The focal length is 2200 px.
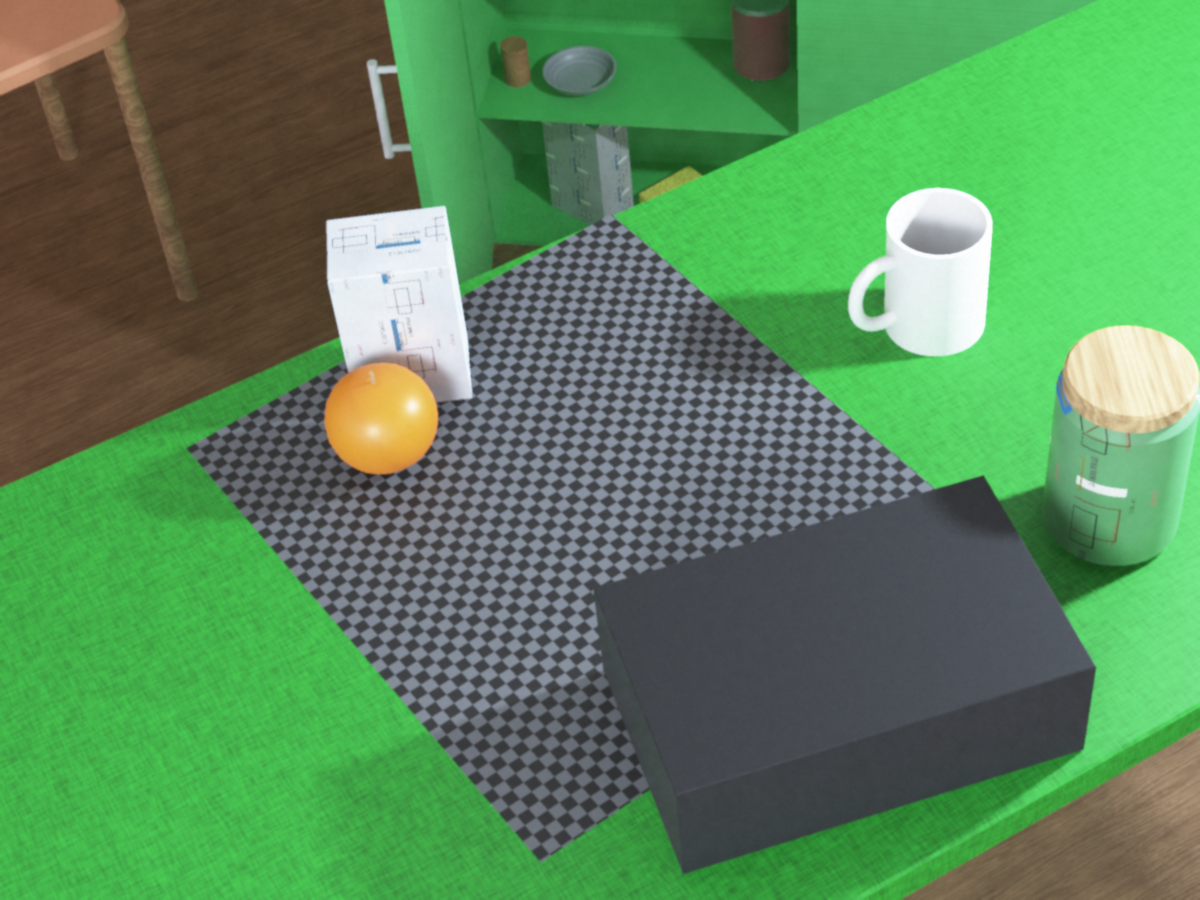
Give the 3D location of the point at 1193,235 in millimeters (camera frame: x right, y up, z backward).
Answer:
(442, 160, -1640)

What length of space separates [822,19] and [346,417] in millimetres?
1307

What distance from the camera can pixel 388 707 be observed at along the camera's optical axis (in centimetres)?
140.3

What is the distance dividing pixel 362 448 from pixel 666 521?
0.212 m

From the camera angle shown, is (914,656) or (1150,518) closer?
(914,656)

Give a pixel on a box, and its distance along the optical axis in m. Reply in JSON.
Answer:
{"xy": [841, 671], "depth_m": 1.290}

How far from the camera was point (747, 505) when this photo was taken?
1495 mm

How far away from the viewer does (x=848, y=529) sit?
1.362m

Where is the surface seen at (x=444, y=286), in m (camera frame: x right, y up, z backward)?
(-0.106, 0.111, -1.499)

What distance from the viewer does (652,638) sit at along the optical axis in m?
1.317

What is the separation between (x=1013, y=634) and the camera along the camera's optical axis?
129.9 cm

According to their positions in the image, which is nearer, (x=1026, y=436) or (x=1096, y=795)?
(x=1026, y=436)

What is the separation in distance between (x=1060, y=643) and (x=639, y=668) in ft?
0.812

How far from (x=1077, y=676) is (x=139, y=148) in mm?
1810

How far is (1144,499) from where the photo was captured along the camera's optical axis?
138.1 cm

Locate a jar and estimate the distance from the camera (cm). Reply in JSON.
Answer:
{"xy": [1120, 445], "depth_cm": 134.5}

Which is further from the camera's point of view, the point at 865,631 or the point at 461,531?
the point at 461,531

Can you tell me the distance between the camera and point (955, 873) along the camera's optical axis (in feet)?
7.553

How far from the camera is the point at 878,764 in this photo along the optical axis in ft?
4.209
